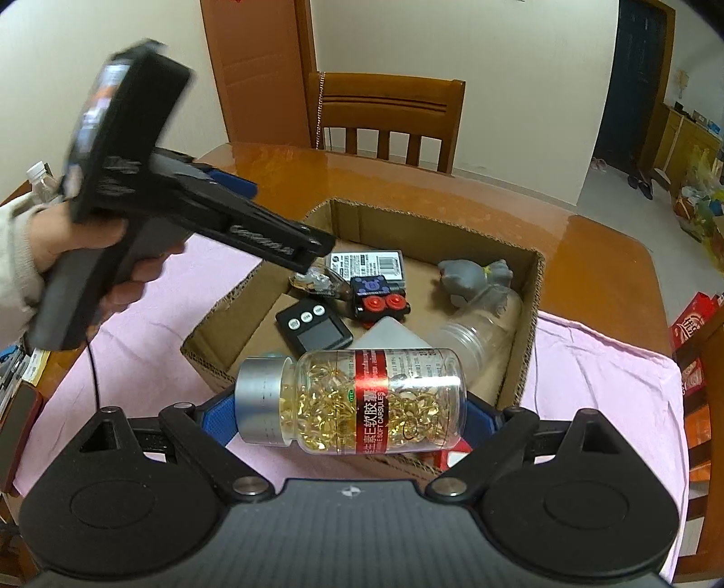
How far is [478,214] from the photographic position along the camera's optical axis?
1.541 ft

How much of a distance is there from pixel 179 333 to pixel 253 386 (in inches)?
11.49

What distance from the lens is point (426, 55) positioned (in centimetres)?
146.9

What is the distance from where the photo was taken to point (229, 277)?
406mm

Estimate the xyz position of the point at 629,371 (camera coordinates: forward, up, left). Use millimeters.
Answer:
(279, -69, -312)

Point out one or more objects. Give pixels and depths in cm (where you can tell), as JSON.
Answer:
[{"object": "open cardboard box", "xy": [529, 316], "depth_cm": 25.9}, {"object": "pink cloth", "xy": [602, 385], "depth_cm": 27.5}, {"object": "black timer", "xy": [316, 327], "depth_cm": 31.6}, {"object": "clear jar", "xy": [479, 334]}, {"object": "capsule bottle", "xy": [353, 400], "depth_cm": 11.4}]

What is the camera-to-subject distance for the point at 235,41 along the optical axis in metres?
1.19

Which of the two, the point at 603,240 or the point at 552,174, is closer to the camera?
the point at 603,240

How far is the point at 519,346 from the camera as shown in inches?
10.44

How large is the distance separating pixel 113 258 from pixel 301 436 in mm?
130

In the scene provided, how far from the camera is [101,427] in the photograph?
0.228ft

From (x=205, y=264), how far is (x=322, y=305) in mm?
205

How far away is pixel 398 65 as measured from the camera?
159.0 cm

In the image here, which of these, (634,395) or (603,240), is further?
(603,240)

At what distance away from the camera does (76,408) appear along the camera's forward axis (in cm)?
28.9

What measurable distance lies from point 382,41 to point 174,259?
6.183ft

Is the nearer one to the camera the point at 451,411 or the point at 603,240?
the point at 451,411

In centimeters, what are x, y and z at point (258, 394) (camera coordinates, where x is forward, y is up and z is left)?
(11.2, -2.9, 3.3)
